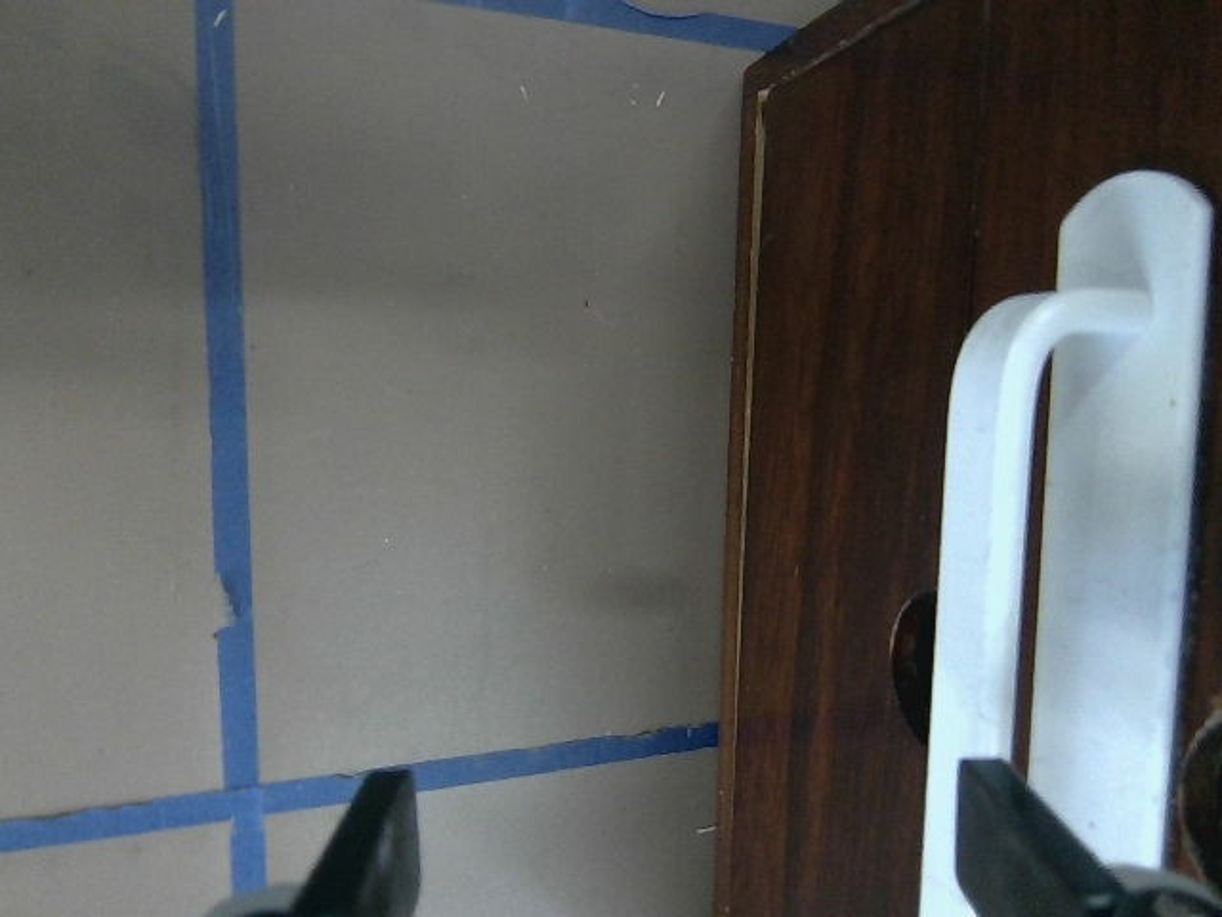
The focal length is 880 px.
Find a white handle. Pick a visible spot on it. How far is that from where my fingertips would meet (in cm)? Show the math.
Where the fingertips would meet: pixel (681, 784), depth ≈ 16.0 cm
White handle: pixel (1121, 323), depth ≈ 15.1 cm
Forward = object depth − fingertip depth = 15.1 − 16.0 = -0.9 cm
Right of the fingertips ≈ 7.5 cm
Down from the fingertips ≈ -8.2 cm
Distance = √(forward² + right² + down²) = √((-0.9)² + 7.5² + (-8.2)²) = 11.1 cm
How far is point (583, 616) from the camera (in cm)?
30.3
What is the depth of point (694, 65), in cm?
29.6
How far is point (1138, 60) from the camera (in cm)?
15.9
